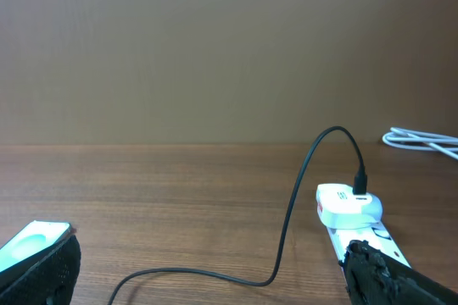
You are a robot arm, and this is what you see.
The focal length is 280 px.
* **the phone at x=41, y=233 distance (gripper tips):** 14.7 inches
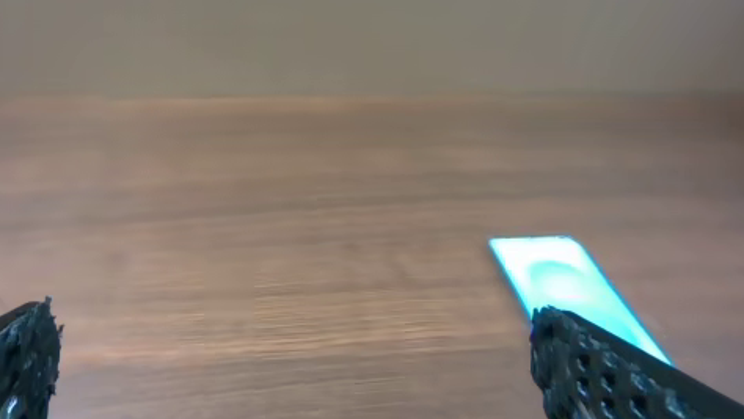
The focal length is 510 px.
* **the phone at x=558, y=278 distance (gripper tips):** 12.4 inches
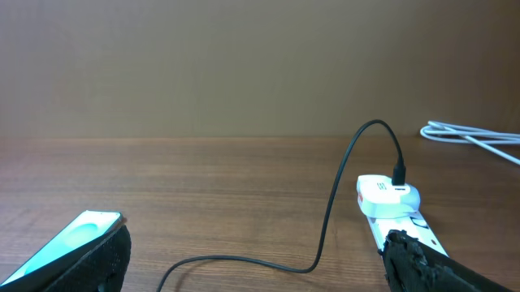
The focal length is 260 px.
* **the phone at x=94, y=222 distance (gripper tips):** 14.6 inches
